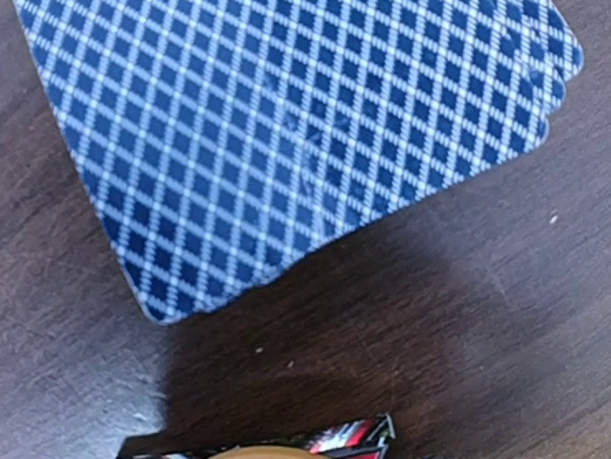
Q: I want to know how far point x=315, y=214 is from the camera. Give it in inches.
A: 2.5 in.
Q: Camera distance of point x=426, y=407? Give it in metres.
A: 0.096 m.
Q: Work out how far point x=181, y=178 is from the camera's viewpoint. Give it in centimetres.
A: 5.7 cm.
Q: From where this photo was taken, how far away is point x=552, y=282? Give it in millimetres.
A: 91 mm.
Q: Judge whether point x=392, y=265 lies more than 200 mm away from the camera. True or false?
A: False.
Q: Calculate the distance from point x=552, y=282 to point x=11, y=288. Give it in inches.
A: 4.8 in.
